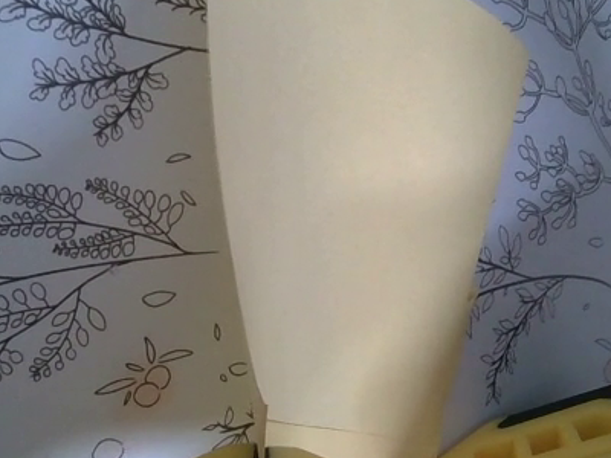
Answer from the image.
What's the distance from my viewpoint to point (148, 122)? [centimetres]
It's roughly 11.1 centimetres from the lens.

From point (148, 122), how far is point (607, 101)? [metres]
~0.143 metres

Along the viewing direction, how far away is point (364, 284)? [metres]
Somewhere near 0.134 metres.

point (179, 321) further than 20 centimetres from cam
no

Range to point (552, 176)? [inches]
Looks like 6.9 inches.

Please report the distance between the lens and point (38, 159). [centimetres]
I'd say 10.1 centimetres.

